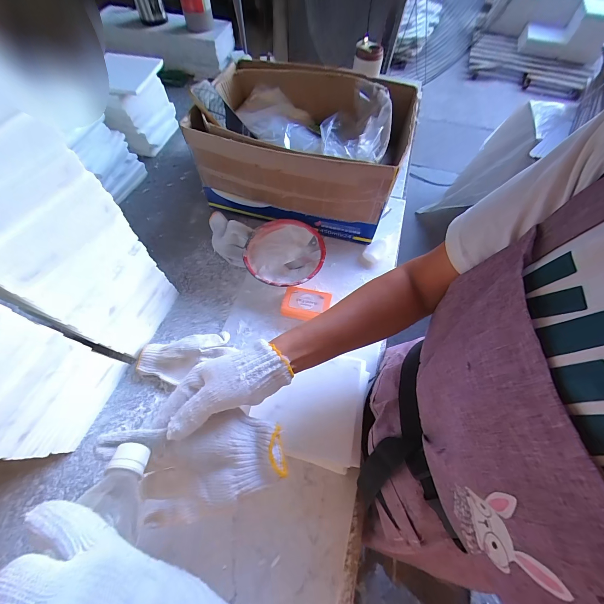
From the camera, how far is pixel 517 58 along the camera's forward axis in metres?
1.774

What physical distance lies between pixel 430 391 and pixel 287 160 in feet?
1.388

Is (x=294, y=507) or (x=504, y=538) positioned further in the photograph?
(x=294, y=507)

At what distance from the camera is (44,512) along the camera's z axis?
0.187 meters

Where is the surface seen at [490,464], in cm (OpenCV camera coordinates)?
(12.4, 10.6, 18.1)

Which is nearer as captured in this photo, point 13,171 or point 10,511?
point 13,171

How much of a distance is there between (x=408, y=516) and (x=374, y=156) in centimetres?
52.3

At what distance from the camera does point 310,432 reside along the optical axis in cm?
39.9

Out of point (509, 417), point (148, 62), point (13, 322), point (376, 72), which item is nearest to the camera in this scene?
point (509, 417)

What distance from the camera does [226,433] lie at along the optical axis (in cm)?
28.3

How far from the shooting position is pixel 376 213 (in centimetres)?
54.6

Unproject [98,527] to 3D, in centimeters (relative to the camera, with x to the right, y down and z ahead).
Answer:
(-13.3, 14.7, 18.1)

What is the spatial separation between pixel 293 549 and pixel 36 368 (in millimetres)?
423

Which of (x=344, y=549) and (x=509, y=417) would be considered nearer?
(x=509, y=417)

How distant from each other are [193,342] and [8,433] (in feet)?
0.806

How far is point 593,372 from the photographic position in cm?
13.0

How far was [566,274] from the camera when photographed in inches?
6.23

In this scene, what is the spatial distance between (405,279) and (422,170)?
1732 millimetres

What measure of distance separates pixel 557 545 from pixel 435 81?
87.68 inches

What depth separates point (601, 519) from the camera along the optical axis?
12.6cm

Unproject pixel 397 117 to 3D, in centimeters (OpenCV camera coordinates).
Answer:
(20.4, -39.5, 59.2)

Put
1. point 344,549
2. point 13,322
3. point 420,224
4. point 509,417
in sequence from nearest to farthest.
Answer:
point 509,417
point 13,322
point 344,549
point 420,224

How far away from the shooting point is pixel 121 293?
444 millimetres
